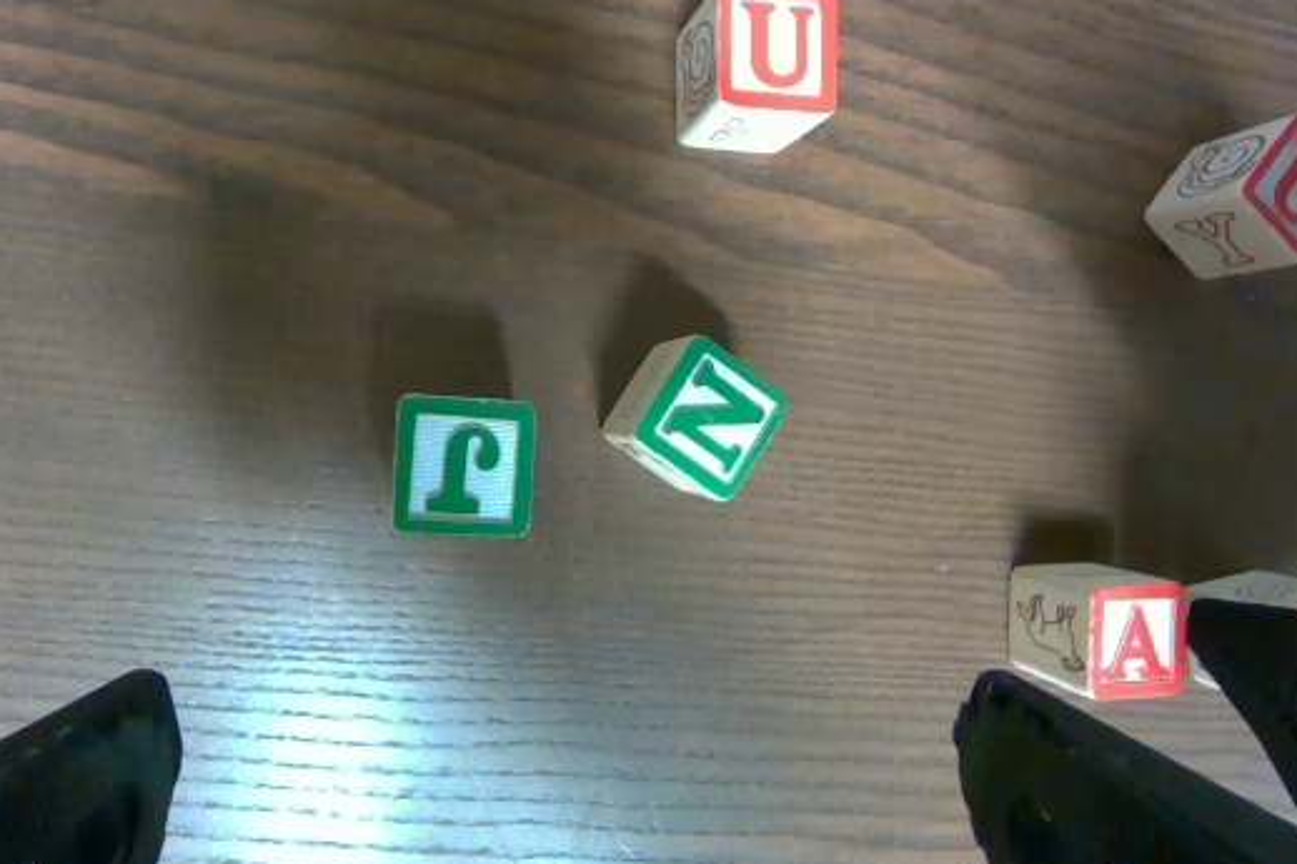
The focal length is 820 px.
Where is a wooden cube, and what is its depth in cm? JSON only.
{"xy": [1095, 614], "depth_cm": 21.0}
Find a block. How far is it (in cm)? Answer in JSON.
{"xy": [1250, 204], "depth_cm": 21.8}
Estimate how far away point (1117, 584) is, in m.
0.21
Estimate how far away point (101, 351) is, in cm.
19.1
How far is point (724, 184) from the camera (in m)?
0.22
